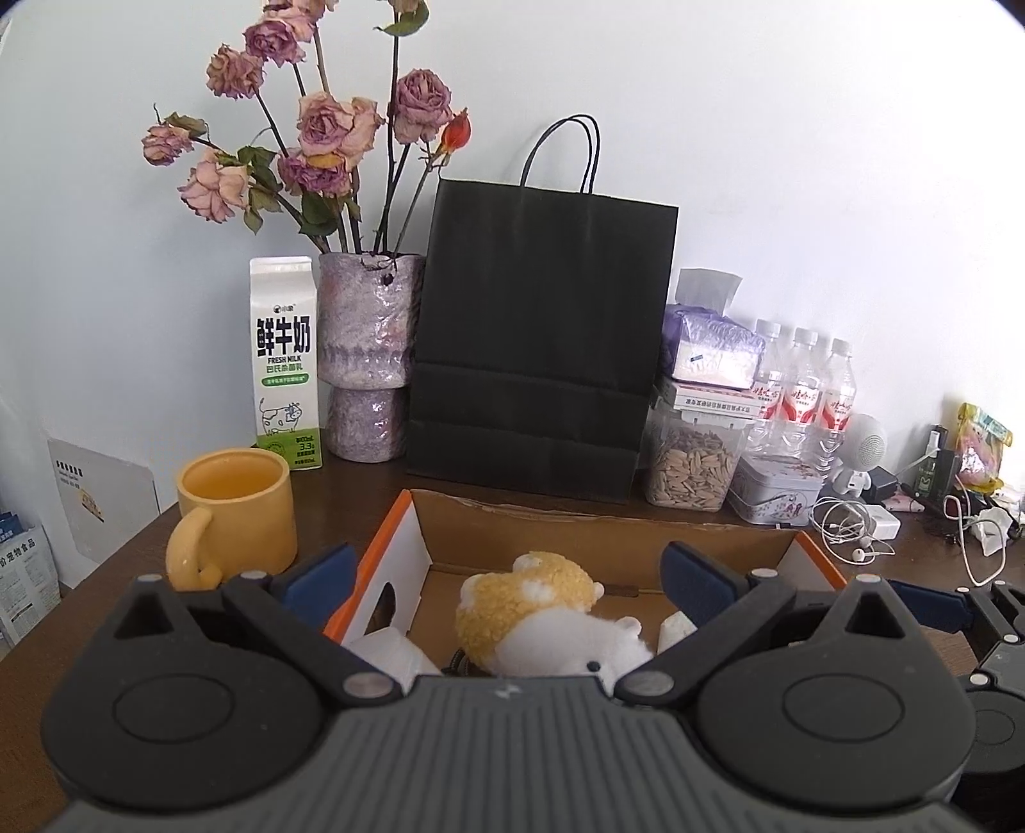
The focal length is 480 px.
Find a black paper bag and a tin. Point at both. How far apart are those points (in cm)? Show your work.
Black paper bag: at (539, 345), depth ≈ 48.7 cm
Tin: at (776, 491), depth ≈ 48.5 cm
Offset in the image plane ≈ 31.7 cm
Depth offset = 48.7 − 48.5 = 0.2 cm
Distance = √(offset in the image plane² + depth offset²) = √(31.7² + 0.2²) = 31.7 cm
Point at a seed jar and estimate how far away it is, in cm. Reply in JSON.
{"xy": [692, 467], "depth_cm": 50.0}
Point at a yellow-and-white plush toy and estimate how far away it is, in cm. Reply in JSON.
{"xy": [545, 616], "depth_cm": 23.6}
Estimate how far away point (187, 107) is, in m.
0.503
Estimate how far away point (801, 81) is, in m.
0.435
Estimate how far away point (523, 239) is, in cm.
46.2
